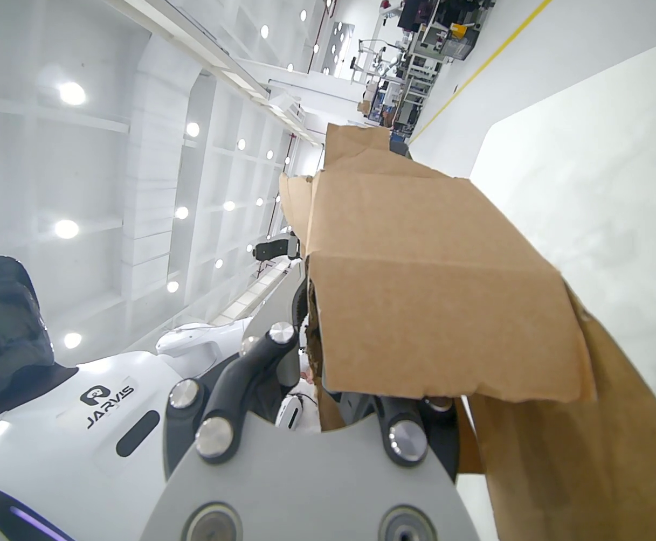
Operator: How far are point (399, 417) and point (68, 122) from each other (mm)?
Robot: 4638 millimeters.
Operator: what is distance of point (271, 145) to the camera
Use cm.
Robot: 634.7 centimeters.
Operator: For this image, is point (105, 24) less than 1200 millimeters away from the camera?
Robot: No.
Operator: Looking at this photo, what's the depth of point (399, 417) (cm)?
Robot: 6.1 centimeters.
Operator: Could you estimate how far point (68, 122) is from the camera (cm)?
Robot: 279.4 centimeters.
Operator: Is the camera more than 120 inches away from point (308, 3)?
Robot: Yes.
